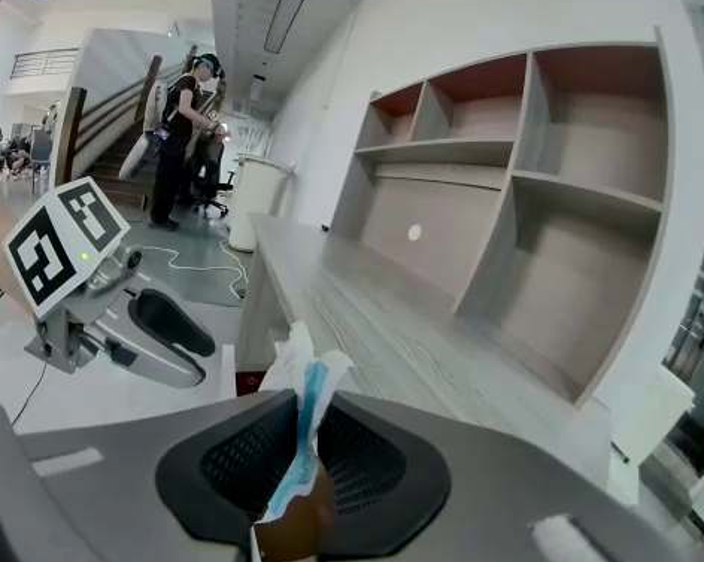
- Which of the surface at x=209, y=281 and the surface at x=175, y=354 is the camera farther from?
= surface at x=209, y=281
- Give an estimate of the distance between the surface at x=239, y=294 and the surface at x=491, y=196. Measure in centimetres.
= 105.6
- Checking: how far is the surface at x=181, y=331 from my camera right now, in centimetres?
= 19.0
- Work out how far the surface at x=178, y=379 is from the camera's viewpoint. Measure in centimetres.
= 13.9
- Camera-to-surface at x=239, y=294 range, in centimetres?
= 100.4
